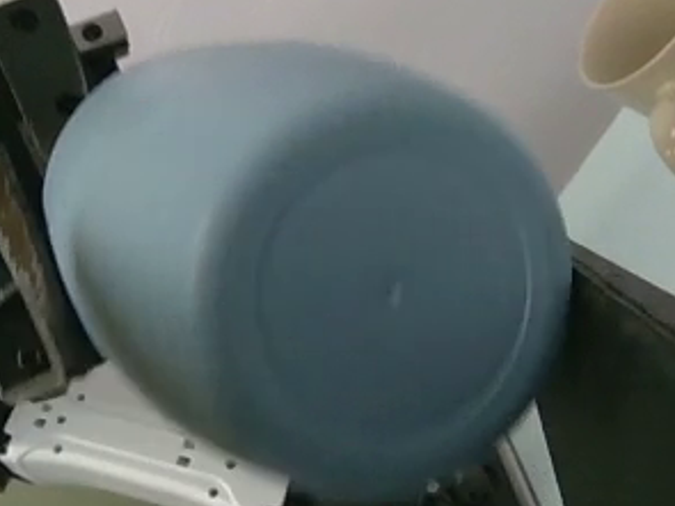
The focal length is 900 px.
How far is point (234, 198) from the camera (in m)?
0.105
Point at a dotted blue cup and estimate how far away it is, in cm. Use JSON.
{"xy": [307, 243], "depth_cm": 10.6}
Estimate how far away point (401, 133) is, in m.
0.107
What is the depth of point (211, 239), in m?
0.106
